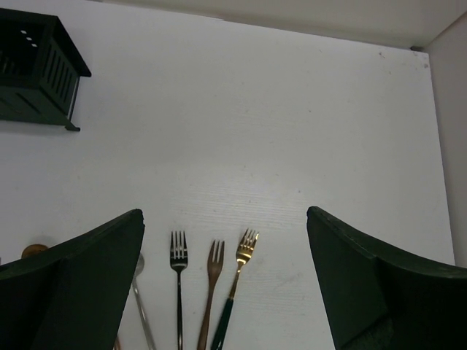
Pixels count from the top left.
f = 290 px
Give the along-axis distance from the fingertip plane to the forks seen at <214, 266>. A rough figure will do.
0.10 m.
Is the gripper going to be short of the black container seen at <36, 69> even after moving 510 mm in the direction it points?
No.
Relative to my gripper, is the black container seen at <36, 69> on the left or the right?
Left.
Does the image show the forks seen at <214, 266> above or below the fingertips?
Below.
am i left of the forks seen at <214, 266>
No.
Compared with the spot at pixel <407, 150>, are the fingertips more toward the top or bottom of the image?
Bottom.
